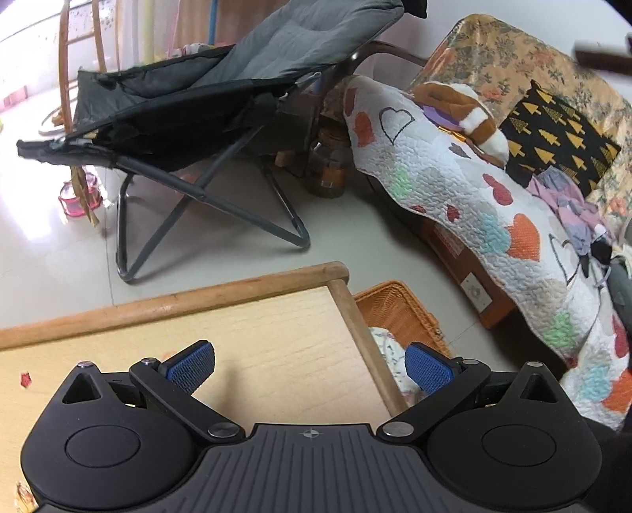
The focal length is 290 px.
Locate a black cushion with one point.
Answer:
[556,139]

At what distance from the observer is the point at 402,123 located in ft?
2.38

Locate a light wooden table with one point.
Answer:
(275, 334)

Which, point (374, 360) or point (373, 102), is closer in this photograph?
point (374, 360)

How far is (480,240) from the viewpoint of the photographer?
62.9 centimetres

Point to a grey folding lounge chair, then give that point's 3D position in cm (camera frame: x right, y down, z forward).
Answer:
(205, 103), at (-18.8, -30.1, 43.6)

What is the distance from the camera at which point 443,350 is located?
1.866ft

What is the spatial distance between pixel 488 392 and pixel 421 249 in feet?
3.28

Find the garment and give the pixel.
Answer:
(390,352)

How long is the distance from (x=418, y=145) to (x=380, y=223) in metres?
0.40

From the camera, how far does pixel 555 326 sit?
0.49 meters

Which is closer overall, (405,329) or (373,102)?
(405,329)

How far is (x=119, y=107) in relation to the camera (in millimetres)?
631

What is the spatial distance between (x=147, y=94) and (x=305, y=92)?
599mm

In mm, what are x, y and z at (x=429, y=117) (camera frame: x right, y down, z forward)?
(361, -480, 768)

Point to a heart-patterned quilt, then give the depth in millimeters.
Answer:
(473, 205), 607 millimeters

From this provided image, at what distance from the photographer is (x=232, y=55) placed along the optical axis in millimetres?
708

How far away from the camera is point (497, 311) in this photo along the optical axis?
2.570 feet

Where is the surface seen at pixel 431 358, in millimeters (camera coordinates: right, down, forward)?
(51, 36, 115)

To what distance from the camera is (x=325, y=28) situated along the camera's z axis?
52.7 cm

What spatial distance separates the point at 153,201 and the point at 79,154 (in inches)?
23.17

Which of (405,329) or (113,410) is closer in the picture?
(113,410)

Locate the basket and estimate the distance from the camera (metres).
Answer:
[398,311], 0.657 metres
